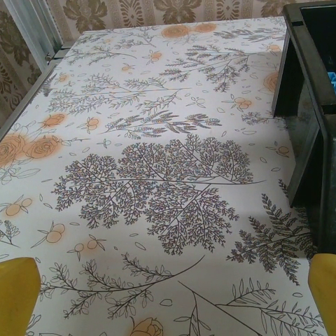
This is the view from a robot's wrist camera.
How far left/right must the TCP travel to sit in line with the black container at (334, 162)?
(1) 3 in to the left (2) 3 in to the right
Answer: 2
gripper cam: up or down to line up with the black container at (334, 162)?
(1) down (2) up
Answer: 2
